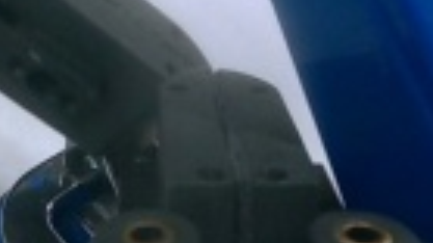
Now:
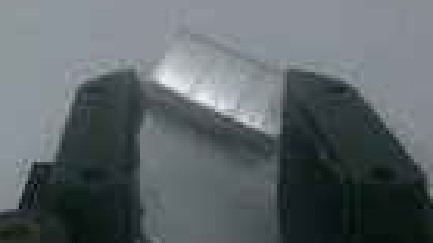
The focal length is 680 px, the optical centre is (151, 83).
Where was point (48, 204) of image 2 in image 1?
on the gripper
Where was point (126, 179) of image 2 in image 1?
on the gripper
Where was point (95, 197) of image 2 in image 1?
on the gripper
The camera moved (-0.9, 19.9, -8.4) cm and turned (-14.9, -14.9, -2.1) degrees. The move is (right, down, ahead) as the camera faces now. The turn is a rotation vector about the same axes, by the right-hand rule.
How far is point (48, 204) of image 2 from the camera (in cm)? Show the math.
Same point in image 1: it moves with the camera, so can't triangulate
Depth: about 7.2 cm
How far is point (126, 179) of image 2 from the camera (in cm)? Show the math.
Same point in image 1: it moves with the camera, so can't triangulate
Depth: about 7.2 cm
